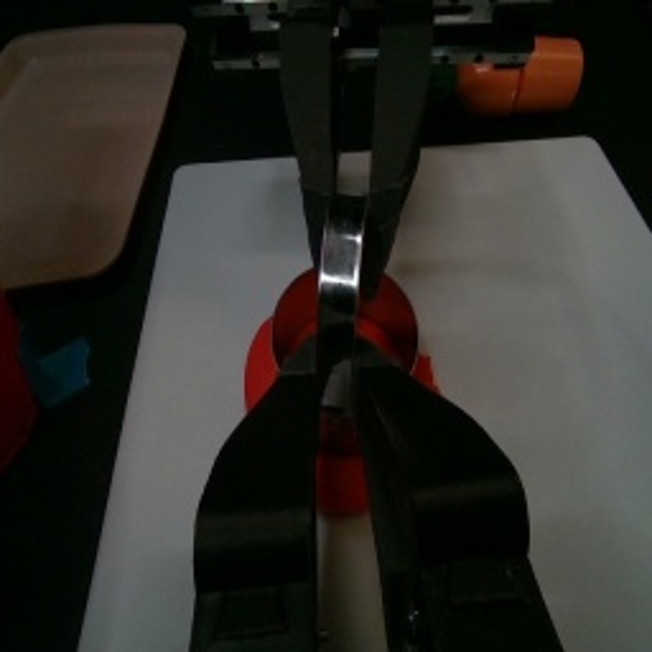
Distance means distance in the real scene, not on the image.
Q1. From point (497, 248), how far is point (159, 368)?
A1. 18.5 centimeters.

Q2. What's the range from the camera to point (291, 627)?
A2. 6.6 centimeters.

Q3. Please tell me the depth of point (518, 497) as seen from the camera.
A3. 7.3 centimeters.

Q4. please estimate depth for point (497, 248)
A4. 21.7 centimeters.

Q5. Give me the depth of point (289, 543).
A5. 7.0 centimeters.

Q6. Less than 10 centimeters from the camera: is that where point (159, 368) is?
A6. Nope.

